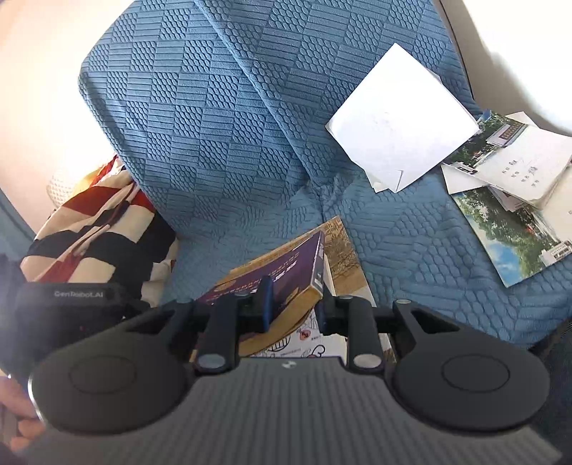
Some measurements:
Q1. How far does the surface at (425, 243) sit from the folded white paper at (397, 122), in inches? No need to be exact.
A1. 8

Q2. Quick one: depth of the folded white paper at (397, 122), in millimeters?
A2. 356

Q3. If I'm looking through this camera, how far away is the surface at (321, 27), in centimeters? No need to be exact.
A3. 34

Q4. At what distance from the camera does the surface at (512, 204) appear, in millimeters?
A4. 228

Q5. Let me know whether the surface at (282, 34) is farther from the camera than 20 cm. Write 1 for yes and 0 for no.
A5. 1

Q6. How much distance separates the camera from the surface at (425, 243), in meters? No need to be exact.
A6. 0.27

